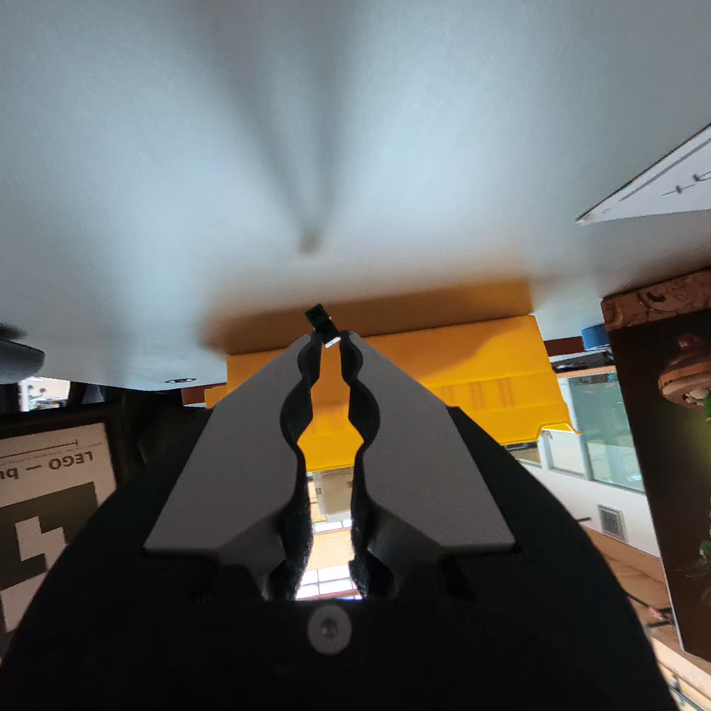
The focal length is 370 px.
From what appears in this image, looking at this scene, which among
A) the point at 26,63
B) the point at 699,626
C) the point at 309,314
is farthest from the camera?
the point at 699,626

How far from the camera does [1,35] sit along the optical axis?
5.1 centimetres

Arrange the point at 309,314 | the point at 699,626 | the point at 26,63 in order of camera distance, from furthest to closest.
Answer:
the point at 699,626 → the point at 309,314 → the point at 26,63

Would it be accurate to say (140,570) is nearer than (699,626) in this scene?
Yes

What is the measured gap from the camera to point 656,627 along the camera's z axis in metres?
3.509

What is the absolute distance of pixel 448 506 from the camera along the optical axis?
7.1cm

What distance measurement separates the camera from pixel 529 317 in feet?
1.070

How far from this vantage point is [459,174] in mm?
105

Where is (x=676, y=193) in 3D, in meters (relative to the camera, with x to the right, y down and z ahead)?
(0.111, -0.056, 0.139)

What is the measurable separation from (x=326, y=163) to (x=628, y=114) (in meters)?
0.071

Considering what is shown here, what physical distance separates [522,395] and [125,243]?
29.2 centimetres

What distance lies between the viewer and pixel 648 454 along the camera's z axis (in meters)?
0.286

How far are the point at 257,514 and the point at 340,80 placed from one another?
8.0cm

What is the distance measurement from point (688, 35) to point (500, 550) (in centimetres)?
9.8

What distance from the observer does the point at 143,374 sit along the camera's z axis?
13.49 inches

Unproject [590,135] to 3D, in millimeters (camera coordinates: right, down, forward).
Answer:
(57, -54, 98)

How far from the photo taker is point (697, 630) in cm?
26.6

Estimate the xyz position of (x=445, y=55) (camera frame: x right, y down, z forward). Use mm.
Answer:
(15, -52, 68)

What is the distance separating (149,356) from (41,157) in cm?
21.7

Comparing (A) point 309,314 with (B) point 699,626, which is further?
(B) point 699,626

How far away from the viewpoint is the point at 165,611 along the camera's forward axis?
52 mm

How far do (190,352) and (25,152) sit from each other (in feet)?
0.718

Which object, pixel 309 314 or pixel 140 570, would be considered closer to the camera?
pixel 140 570
